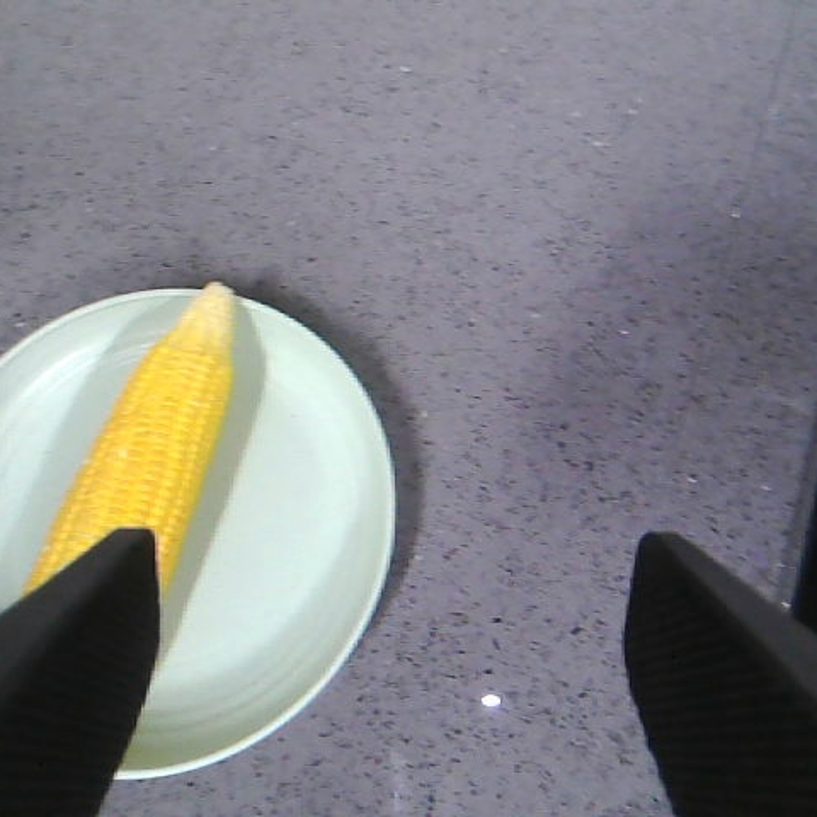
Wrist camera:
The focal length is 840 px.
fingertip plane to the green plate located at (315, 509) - 21.1 centimeters
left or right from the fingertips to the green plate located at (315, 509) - Left
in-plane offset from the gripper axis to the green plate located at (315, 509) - Left 3.4 centimeters; down 10.7 centimeters
